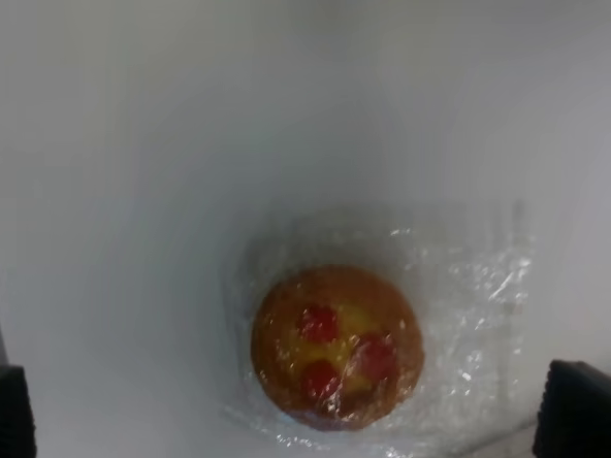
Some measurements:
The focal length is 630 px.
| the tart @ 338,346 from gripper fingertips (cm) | 14 |
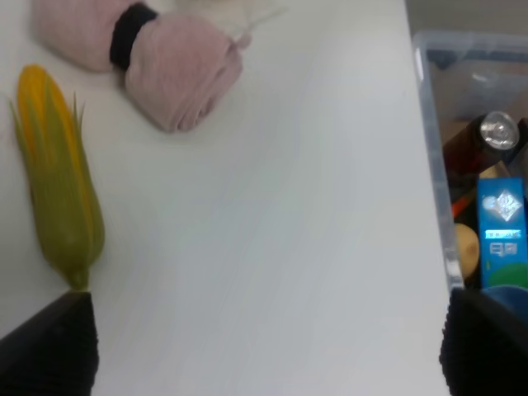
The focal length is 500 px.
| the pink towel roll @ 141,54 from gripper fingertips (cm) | 34 |
